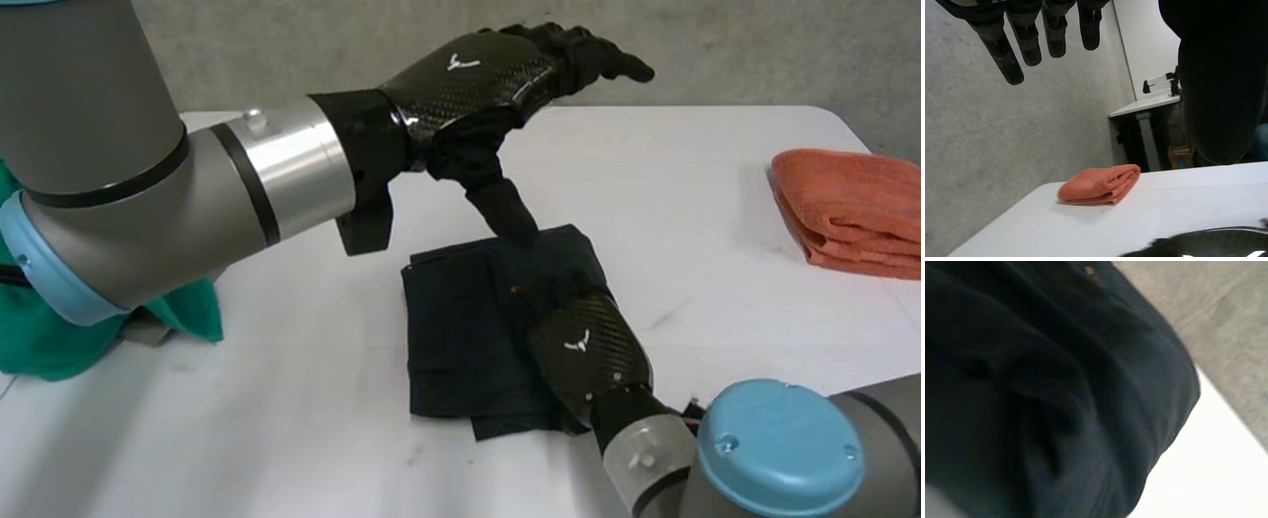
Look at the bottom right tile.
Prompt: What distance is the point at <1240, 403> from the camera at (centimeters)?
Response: 65.7 centimeters

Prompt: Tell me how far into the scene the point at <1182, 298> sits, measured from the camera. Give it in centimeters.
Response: 69.1 centimeters

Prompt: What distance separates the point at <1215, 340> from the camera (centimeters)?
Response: 66.9 centimeters

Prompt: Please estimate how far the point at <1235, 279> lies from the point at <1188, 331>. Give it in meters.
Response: 0.128 meters

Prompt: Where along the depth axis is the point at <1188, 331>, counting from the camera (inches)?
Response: 27.2 inches

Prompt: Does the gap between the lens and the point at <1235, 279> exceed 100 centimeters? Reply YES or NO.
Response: NO

